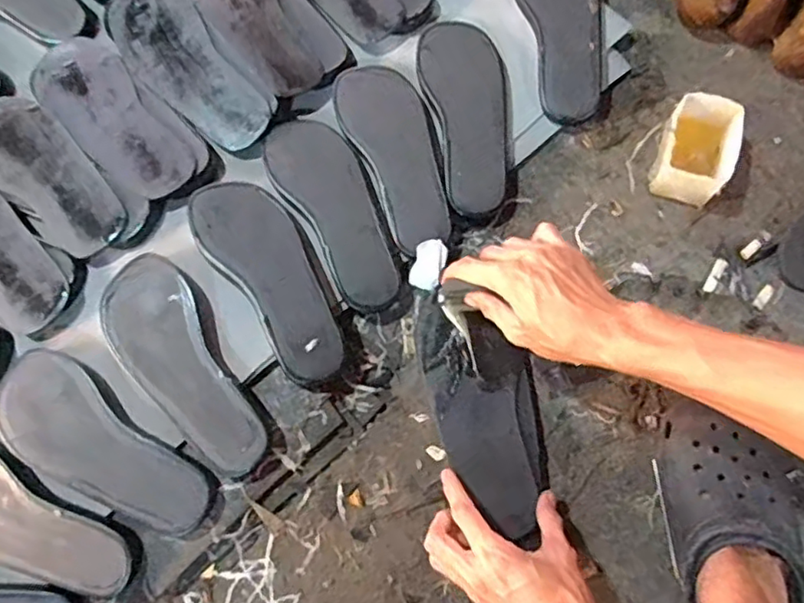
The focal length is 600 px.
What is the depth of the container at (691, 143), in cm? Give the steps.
Endpoints: (719, 95), (682, 203)
Physical span ≈ 12.1 cm
Apparent span = √((719 − 682)² + (203 − 95)²) = 114 px
Depth = focal length × physical span / apparent span = 600 × 12.1 / 114 = 63.7 cm
